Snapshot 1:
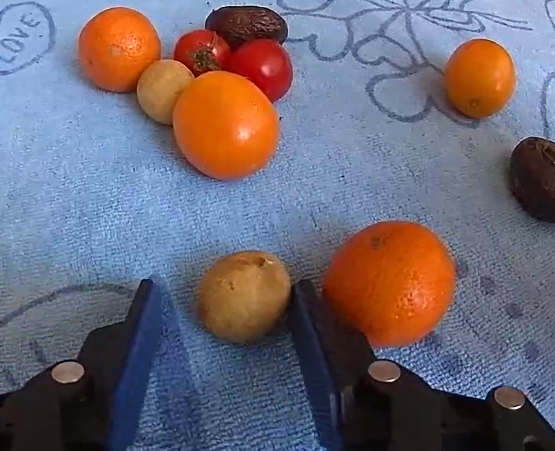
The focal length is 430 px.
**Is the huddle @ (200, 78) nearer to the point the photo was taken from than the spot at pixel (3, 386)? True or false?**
False

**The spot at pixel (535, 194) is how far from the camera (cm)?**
15.6 cm

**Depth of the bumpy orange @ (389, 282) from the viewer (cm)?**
10.9 cm

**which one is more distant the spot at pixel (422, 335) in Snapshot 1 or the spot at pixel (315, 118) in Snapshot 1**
The spot at pixel (315, 118) in Snapshot 1

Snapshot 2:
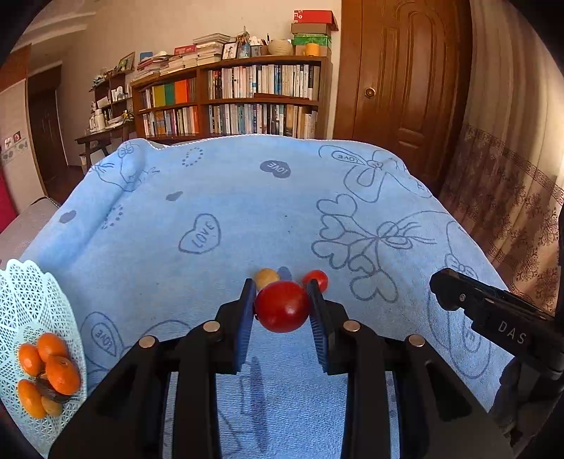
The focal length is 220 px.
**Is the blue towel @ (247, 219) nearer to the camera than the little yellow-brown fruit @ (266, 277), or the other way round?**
The little yellow-brown fruit

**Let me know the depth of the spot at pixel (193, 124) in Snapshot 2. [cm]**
137.8 cm

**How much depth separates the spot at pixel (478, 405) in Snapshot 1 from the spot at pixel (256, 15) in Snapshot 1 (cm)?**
10.1 cm

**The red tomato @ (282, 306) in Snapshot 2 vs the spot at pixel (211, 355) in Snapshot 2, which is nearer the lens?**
The spot at pixel (211, 355) in Snapshot 2

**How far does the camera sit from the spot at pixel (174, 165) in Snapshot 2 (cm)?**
44.6 cm

